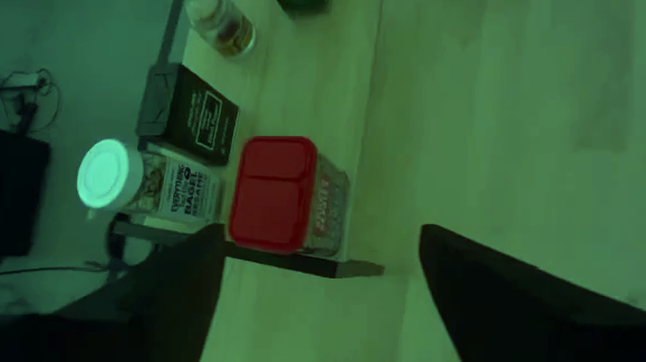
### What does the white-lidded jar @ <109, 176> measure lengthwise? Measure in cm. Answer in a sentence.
Measured end to end, the white-lidded jar @ <109, 176> is approximately 10.7 cm.

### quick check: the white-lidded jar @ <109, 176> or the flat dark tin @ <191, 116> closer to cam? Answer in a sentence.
Of the white-lidded jar @ <109, 176> and the flat dark tin @ <191, 116>, the lower depth value goes to the white-lidded jar.

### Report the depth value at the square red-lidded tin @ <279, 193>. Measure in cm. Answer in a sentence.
Measured from the camera, the square red-lidded tin @ <279, 193> is 19.9 cm away.

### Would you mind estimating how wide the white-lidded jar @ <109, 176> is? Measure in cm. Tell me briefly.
The white-lidded jar @ <109, 176> is approximately 4.1 cm in width.

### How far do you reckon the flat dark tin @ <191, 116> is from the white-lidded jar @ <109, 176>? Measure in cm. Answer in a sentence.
distance from the flat dark tin @ <191, 116> to the white-lidded jar @ <109, 176> is roughly 7.5 cm

